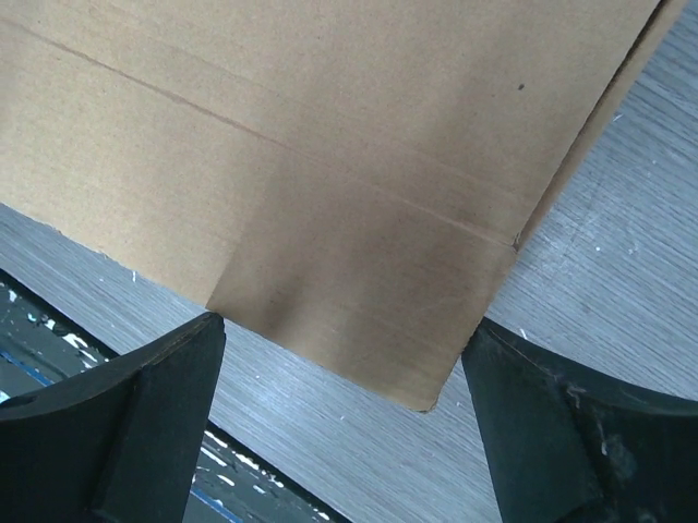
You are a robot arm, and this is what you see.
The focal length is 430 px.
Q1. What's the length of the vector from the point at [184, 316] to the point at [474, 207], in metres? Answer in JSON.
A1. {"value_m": 0.198}

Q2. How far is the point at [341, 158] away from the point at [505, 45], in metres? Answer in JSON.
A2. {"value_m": 0.047}

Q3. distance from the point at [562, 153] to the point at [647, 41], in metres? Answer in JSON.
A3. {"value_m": 0.029}

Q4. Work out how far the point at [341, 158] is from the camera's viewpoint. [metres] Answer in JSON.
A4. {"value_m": 0.115}

